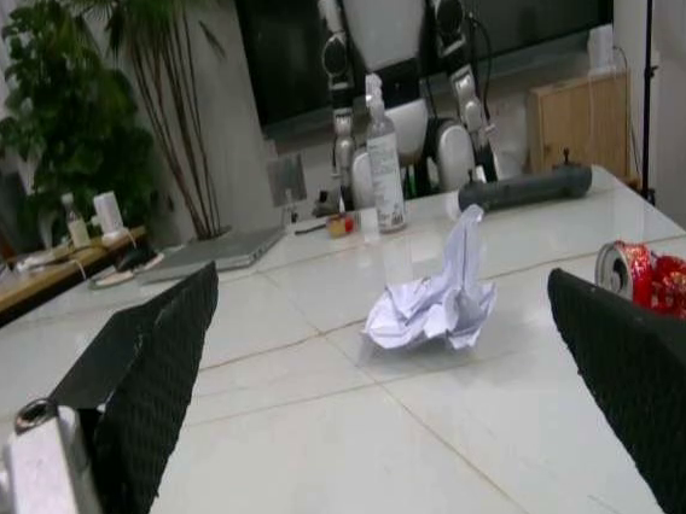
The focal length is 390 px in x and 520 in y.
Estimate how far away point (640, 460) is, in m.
0.087
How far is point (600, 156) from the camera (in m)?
1.881
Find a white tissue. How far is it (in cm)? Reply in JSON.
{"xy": [448, 305], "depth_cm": 37.2}
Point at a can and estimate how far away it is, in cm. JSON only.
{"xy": [623, 267], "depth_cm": 34.4}
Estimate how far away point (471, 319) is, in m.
0.350
